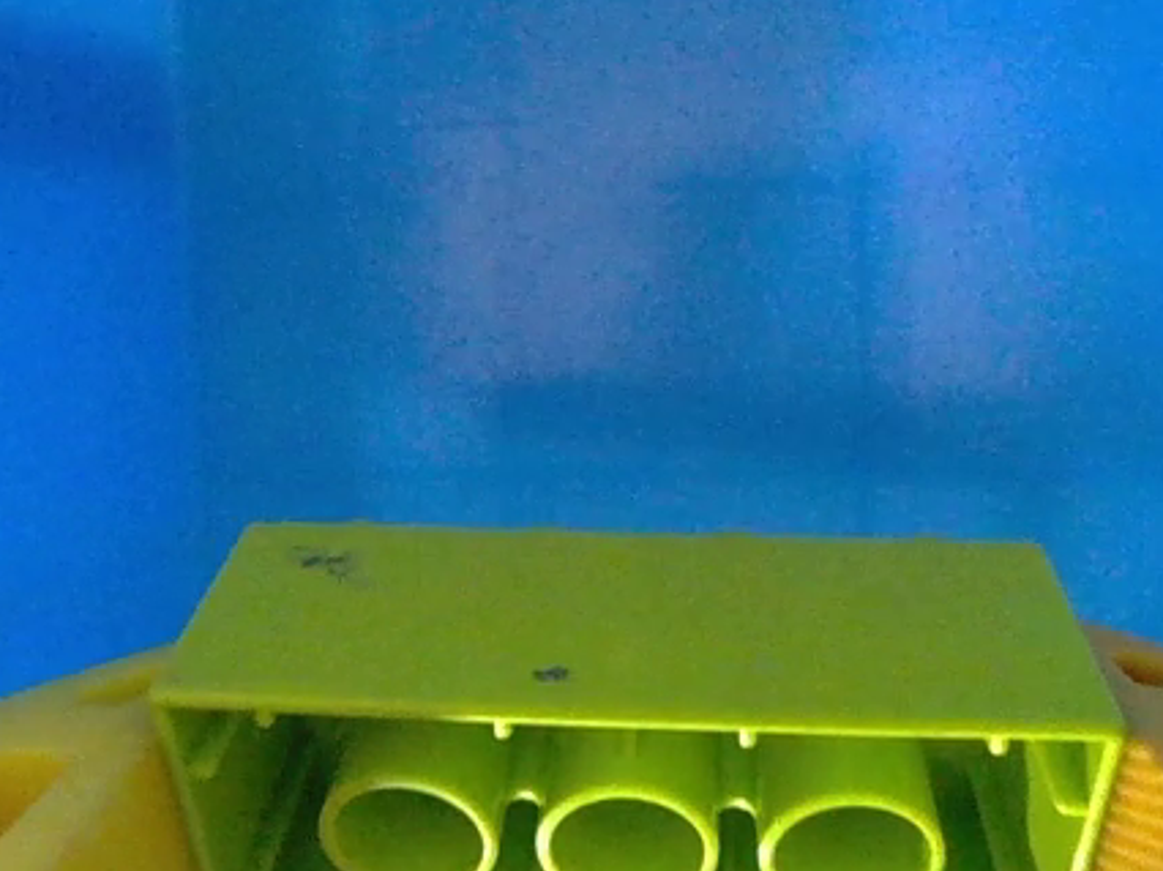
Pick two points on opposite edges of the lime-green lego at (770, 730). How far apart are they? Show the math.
Physical span ~ 6.4 cm
Opposite edges: (162, 730), (1123, 730)
Apparent span = 1123 - 162 = 961 px
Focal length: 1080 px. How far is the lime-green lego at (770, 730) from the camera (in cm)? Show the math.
Distance = focal length * physical span / apparent span = 1080 * 6.4 / 961 = 7.2 cm
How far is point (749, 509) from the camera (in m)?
0.133
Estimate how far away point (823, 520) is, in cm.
13.2
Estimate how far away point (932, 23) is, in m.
0.126
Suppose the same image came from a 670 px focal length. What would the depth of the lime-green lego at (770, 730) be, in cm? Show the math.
Distance = focal length * physical span / apparent span = 670 * 6.4 / 961 = 4.5 cm
